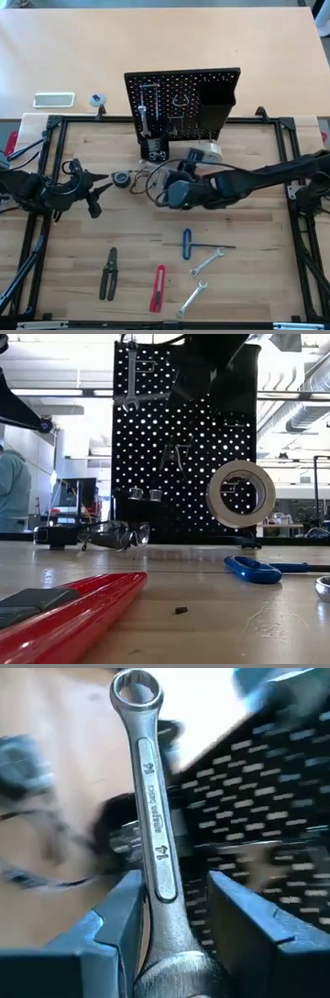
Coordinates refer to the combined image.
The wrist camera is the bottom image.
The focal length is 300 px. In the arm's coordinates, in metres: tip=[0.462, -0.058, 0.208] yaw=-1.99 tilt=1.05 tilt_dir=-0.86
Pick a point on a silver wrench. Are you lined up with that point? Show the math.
Silver wrench: at (150, 777)
Spot straight below the gripper: (12, 958)
Error right in the image ≈ -0.021 m (measured parallel to the ground, though from here the point appears right of the landing spot)
Error up in the image ≈ 0.031 m
Image right, in the arm's axes = (cos(yaw), sin(yaw)) = (cos(-1.99), sin(-1.99)) = (-0.407, -0.913)
Image up, in the arm's axes = (-sin(yaw), cos(yaw)) = (0.913, -0.407)
Move = error right * image right + error up * image up = -0.021 * (-0.407, -0.913) + 0.031 * (0.913, -0.407) = (0.037, 0.007) m
Goal = tip + move = (0.462, -0.058) + (0.037, 0.007) = (0.499, -0.051) m
Distance to move = sqrt(0.037^2 + 0.007^2) = 0.038 m
Lined up (within 0.02 m)? 0.038 >= 0.02, so no
